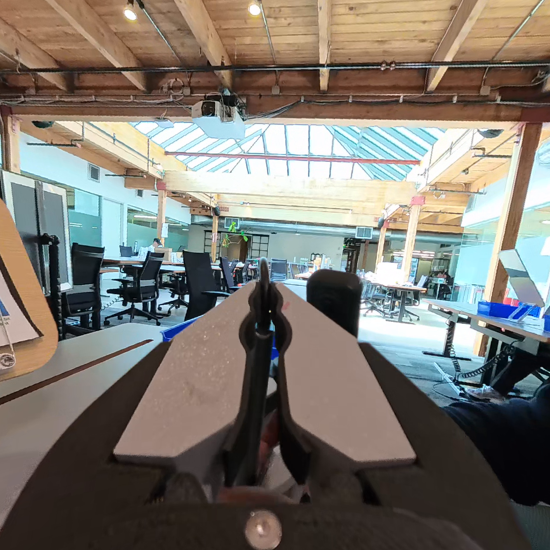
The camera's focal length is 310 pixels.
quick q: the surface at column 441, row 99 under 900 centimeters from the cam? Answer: yep
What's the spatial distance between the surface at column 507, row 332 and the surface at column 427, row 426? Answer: 2809 millimeters
